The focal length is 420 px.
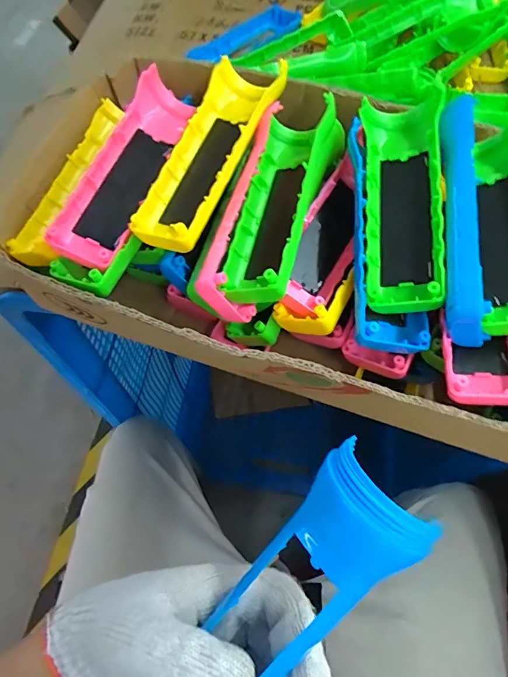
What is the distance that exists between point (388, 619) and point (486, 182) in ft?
1.28

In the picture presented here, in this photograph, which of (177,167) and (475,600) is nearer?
(177,167)

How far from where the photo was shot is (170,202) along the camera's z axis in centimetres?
27.5

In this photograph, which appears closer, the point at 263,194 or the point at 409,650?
the point at 263,194

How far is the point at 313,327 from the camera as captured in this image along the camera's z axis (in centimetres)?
25.3

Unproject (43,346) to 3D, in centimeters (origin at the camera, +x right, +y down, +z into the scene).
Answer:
(-21.5, 0.9, 43.3)

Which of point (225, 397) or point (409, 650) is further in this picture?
point (225, 397)

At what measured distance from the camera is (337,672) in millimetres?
355

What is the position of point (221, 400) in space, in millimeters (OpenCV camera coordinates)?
(-84, 158, 1077)

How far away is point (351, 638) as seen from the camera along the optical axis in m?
0.38

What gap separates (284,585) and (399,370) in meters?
0.13

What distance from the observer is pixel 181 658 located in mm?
188

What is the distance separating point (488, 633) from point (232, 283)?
43.9 cm

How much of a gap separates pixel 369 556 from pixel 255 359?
0.11 m

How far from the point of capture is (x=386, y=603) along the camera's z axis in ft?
1.36

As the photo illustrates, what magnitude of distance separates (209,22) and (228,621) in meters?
0.62

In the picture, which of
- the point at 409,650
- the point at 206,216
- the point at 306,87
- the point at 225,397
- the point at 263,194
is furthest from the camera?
the point at 225,397

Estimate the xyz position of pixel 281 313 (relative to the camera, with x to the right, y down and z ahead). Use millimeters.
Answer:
(17, -16, 266)

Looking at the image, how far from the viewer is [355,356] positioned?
0.27 meters

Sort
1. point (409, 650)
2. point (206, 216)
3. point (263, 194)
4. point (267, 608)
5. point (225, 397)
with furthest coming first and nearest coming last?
1. point (225, 397)
2. point (409, 650)
3. point (263, 194)
4. point (206, 216)
5. point (267, 608)

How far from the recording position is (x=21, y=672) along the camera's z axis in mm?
277

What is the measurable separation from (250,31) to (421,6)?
194 millimetres

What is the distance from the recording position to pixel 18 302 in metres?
0.35
